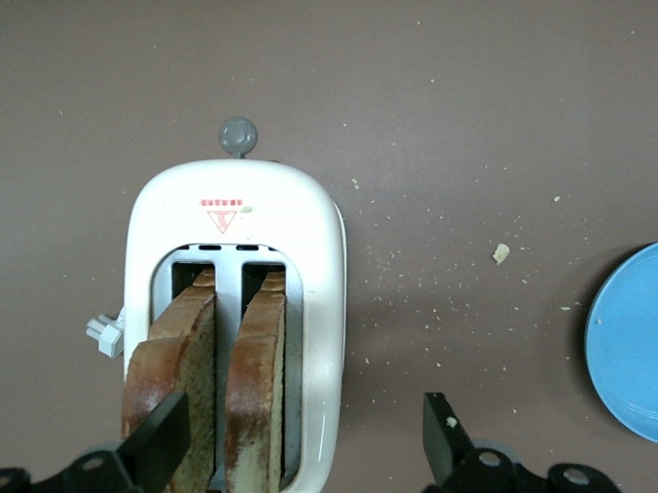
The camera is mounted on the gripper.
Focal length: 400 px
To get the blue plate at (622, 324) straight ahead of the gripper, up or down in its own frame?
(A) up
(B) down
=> B
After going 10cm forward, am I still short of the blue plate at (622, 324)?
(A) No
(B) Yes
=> B
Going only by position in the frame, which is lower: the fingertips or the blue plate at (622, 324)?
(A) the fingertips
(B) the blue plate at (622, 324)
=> A
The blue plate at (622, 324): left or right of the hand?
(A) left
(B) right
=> B
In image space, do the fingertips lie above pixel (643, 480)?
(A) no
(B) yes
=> B
